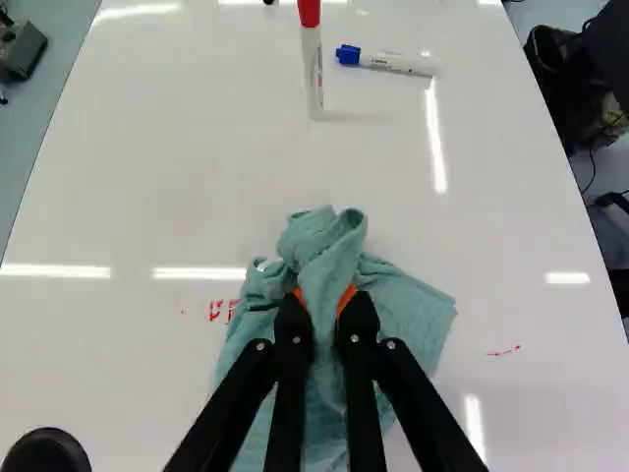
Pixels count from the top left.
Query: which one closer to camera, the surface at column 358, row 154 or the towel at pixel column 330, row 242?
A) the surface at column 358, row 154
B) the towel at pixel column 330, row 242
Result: B
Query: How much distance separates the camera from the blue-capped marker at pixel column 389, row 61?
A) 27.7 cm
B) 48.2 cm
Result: A
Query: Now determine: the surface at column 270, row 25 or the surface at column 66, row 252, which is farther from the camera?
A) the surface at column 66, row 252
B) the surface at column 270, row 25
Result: B
